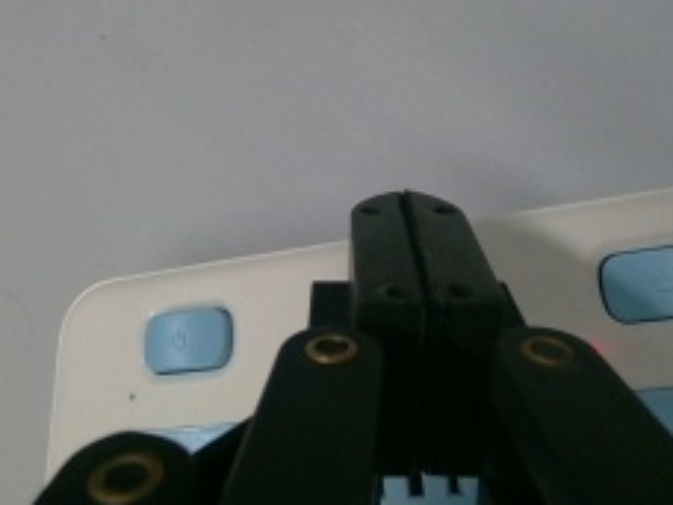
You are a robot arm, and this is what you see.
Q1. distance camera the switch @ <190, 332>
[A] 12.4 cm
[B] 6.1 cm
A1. A

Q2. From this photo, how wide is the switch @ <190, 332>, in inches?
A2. 0.4 in

